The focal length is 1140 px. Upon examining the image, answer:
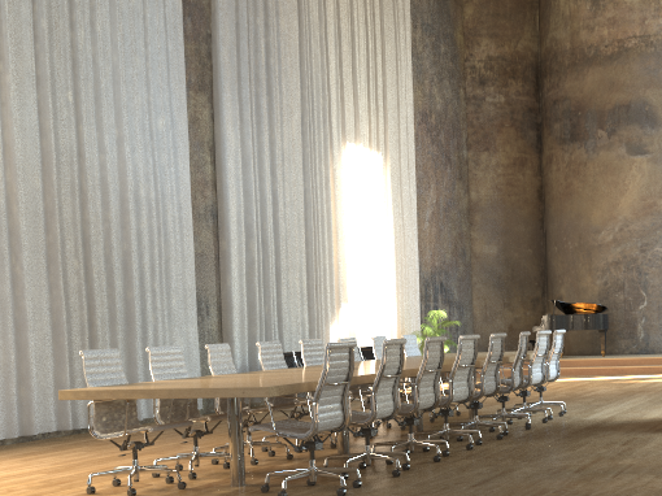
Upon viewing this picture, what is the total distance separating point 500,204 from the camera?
27.6 meters

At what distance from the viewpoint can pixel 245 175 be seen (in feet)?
56.9

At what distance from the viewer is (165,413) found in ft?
29.6

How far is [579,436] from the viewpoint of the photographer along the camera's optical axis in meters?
10.7

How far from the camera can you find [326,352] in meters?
7.48

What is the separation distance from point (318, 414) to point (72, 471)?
309cm

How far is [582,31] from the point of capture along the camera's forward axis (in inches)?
1046

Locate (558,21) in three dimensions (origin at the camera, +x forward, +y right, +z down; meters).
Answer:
(27.23, 5.33, -5.23)

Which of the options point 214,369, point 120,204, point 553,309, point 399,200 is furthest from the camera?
point 553,309

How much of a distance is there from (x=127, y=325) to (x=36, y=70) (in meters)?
3.13

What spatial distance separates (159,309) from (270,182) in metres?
3.84

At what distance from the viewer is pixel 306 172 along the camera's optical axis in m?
19.2

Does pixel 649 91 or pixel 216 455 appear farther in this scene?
pixel 649 91

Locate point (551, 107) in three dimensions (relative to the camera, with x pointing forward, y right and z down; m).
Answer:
(27.53, 5.25, -3.33)

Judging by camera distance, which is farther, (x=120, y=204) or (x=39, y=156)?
(x=120, y=204)

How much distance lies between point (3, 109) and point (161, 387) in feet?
19.9

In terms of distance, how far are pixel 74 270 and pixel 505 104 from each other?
1641 centimetres

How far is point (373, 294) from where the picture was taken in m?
21.4

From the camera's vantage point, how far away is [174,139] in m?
15.7

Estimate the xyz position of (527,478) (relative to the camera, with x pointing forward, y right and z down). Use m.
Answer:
(7.90, 1.39, 1.62)

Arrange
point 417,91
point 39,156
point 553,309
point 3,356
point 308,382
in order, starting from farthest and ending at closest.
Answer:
1. point 553,309
2. point 417,91
3. point 39,156
4. point 3,356
5. point 308,382

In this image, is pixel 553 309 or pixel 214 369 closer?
pixel 214 369

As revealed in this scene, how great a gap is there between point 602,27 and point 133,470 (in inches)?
812
